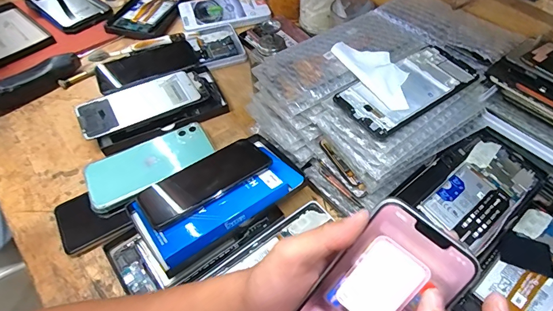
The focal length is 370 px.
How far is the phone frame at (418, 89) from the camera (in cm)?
39.3
